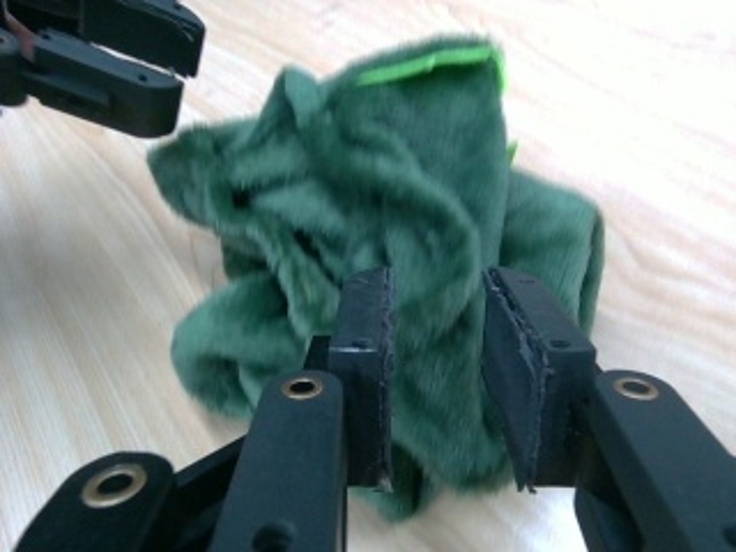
1. Which one is more in the foreground, the point at (681, 300) or the point at (454, 468)? Answer in a sentence.
Comparing how far the point at (681, 300) and the point at (454, 468) are from the camera, the nearer is the point at (454, 468).
2. Does the point at (175, 295) or the point at (198, 359) sit farther from the camera? Answer in a sentence.
As for the point at (175, 295) and the point at (198, 359), the farther away is the point at (175, 295).
3. Measure the point at (86, 336) to the point at (681, 256), straight line. Answer in a sentence.
A straight line from the point at (86, 336) to the point at (681, 256) would be 25.9 cm long.
4. I'd like to know which is nearer the camera: the point at (86, 336) or the point at (681, 256). Answer in a sentence.
Of the point at (86, 336) and the point at (681, 256), the shallower in depth is the point at (681, 256).
5. Give an estimate of the distance between the point at (732, 208) and the point at (454, 468). Answer in a sentence.
Measured point to point, the point at (732, 208) and the point at (454, 468) are 17.0 cm apart.
6. Is the point at (732, 208) less than 38 cm from the camera?
yes
